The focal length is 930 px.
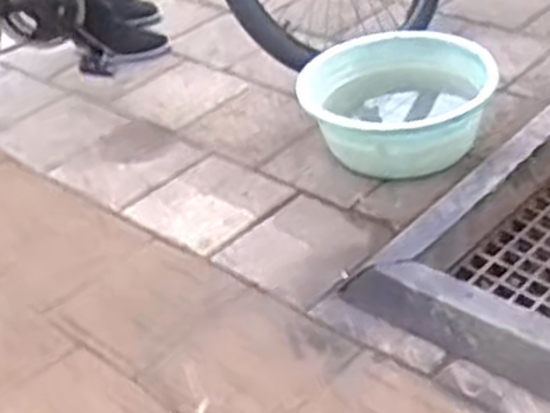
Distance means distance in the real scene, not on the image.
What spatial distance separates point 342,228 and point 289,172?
8.59 inches

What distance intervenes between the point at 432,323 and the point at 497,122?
0.643 metres

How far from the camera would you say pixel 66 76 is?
2.222 m

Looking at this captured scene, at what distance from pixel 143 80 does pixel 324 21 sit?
0.444 m

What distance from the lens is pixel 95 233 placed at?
5.574 feet

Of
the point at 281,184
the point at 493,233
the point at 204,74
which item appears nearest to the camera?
the point at 493,233

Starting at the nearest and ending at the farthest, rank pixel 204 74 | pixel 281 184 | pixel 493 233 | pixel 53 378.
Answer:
pixel 53 378 → pixel 493 233 → pixel 281 184 → pixel 204 74

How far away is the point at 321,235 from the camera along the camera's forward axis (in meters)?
1.618

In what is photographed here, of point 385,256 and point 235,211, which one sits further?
point 235,211

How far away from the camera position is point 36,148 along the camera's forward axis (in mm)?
1988

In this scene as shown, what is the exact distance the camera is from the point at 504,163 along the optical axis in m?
1.652

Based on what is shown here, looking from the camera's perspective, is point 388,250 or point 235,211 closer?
point 388,250

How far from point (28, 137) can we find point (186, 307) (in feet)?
2.326

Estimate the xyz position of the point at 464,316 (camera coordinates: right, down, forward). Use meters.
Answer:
(0.280, 0.163, 1.363)

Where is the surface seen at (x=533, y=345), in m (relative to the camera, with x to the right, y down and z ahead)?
(0.365, 0.196, 1.287)

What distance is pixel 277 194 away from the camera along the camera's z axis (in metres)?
1.737

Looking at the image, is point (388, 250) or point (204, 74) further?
point (204, 74)

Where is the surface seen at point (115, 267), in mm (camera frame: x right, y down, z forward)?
(-267, 102, 1612)

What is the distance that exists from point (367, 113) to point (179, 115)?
0.476m

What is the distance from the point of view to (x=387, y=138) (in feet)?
5.437

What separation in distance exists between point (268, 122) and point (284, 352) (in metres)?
0.674

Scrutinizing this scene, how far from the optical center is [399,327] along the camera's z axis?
140.9 cm

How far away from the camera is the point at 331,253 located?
157.9cm
